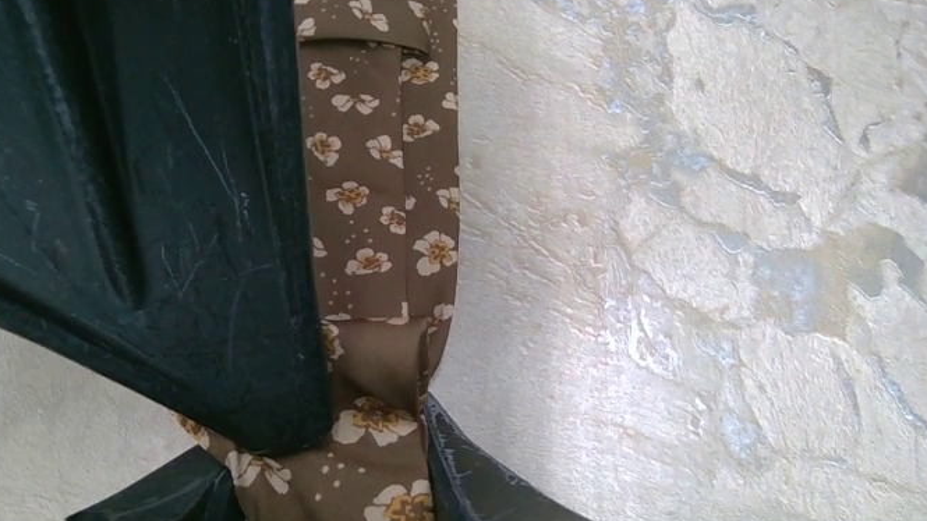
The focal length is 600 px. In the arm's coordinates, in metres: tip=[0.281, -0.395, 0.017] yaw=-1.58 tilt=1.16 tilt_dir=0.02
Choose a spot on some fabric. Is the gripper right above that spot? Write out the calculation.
Fabric: at (336, 504)
Where the gripper would land: (350, 403)
Error right in the picture ≈ 0.003 m
Error up in the picture ≈ -0.024 m
Picture right, in the arm's axes = (cos(yaw), sin(yaw)) = (cos(-1.58), sin(-1.58)) = (-0.009, -1.000)
Picture up, in the arm's axes = (-sin(yaw), cos(yaw)) = (1.000, -0.009)
Move = error right · picture right + error up · picture up = 0.003 · (-0.009, -1.000) + (-0.024) · (1.000, -0.009) = (-0.024, -0.003) m
Goal = tip + move = (0.281, -0.395) + (-0.024, -0.003) = (0.257, -0.398) m
Length of the move = √((-0.024)² + (-0.003)²) = 0.024 m
Lined up (within 0.02 m)? 0.024 ≥ 0.02, so no
